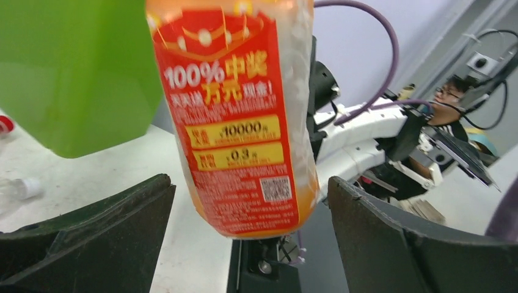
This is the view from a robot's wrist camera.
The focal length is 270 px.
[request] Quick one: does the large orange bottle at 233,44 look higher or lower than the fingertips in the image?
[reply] higher
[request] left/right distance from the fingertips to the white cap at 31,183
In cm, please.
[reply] left by 34.1
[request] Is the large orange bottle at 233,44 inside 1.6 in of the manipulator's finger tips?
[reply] no
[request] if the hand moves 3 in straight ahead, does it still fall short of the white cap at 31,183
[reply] yes
